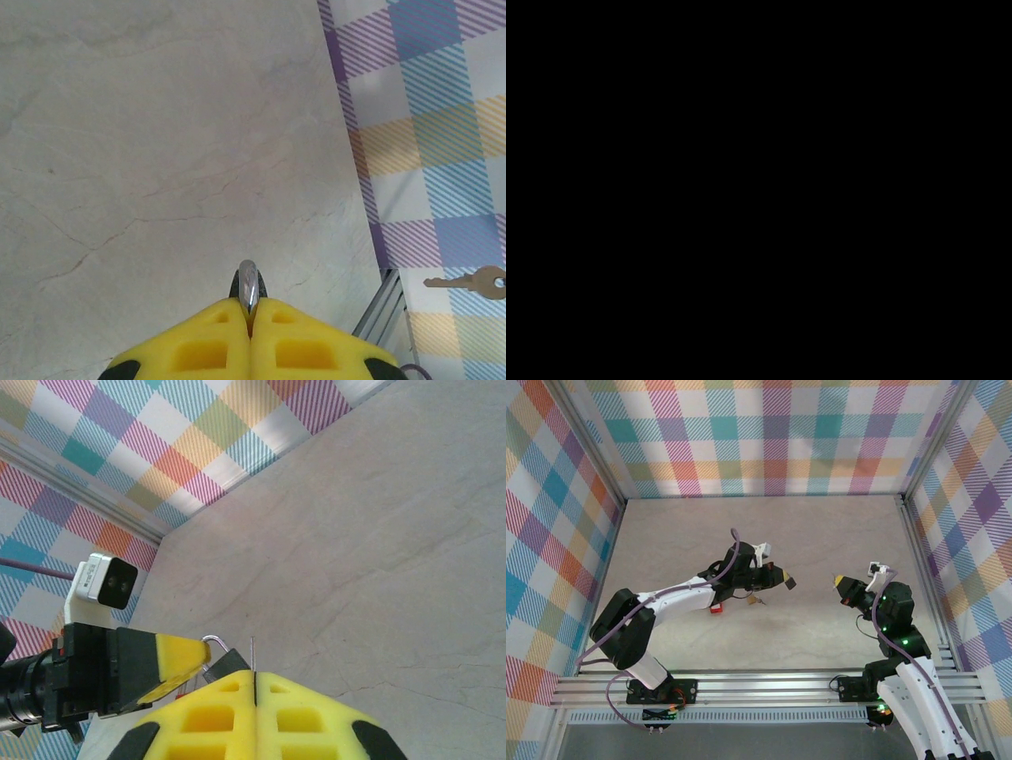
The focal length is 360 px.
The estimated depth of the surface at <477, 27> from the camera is 503 millimeters.
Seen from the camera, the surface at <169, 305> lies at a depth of 250 millimeters.
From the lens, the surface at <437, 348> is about 655 millimeters away.
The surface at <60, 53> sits 210 millimeters from the camera.
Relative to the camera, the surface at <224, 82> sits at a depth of 330 millimeters.
